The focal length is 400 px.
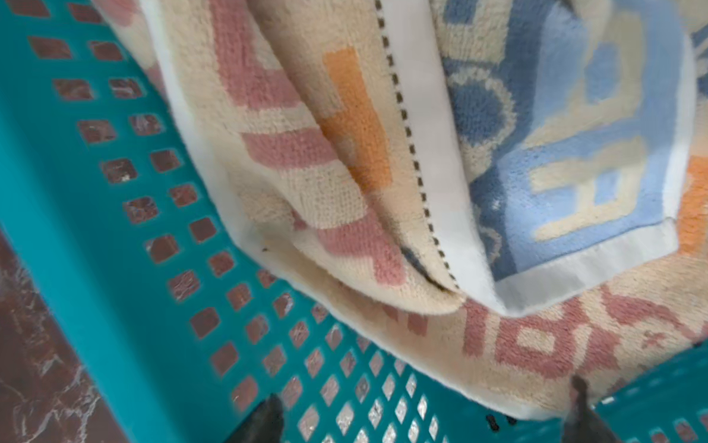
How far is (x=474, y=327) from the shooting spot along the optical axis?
0.176 meters

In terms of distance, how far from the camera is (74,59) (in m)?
0.115

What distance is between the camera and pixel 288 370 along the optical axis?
133 mm

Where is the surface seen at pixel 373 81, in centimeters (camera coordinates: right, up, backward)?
(0.6, 3.8, -11.3)

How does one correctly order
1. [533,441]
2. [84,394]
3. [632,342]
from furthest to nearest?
1. [84,394]
2. [533,441]
3. [632,342]

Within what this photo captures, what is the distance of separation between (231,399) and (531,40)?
118 millimetres

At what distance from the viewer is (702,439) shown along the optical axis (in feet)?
0.483

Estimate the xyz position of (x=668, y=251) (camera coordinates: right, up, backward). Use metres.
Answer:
(0.124, -0.012, -0.142)

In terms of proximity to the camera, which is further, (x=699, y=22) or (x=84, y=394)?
(x=84, y=394)

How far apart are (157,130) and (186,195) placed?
0.020 meters

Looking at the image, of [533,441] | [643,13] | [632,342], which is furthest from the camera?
[533,441]

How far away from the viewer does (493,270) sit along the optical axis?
0.432ft

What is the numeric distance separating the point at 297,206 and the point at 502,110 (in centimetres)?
6.4

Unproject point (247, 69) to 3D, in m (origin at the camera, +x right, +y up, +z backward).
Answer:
(-0.027, 0.037, -0.106)

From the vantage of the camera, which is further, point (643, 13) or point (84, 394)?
point (84, 394)

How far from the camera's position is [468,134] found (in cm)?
11.2

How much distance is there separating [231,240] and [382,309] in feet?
0.196

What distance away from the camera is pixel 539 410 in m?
0.166

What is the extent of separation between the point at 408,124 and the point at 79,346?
0.093m

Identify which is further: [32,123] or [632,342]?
[632,342]

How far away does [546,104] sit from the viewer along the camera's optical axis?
4.12 inches

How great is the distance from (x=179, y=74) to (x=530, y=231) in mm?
115

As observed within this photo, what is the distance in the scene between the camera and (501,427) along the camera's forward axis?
19.2 cm
